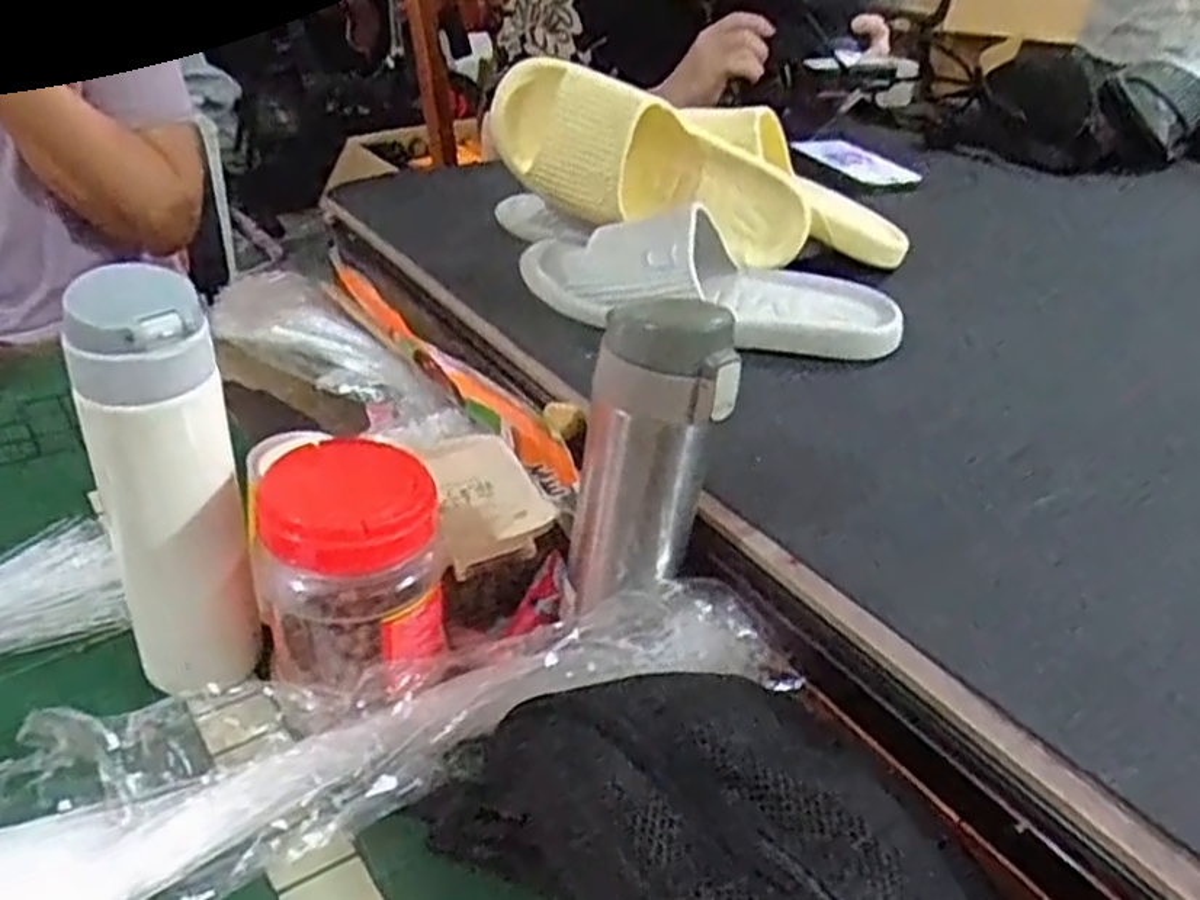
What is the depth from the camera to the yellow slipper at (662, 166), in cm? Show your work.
Opposite edges: (491, 105), (809, 234)
Actual span parallel to the image plane ≈ 26.7 cm
Span in pixels = sqrt((809 - 491)^2 + (234 - 105)^2) = 343 px
Focal length ≈ 1000 px
Depth = focal length * actual span / span in pixels = 1000 * 26.7 / 343 = 77.8 cm
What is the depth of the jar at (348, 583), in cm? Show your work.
Opposite edges: (352, 438), (352, 694)
Actual span parallel to the image plane ≈ 12.8 cm
Span in pixels = 694 - 438 = 256 px
Depth = focal length * actual span / span in pixels = 1000 * 12.8 / 256 = 50.0 cm
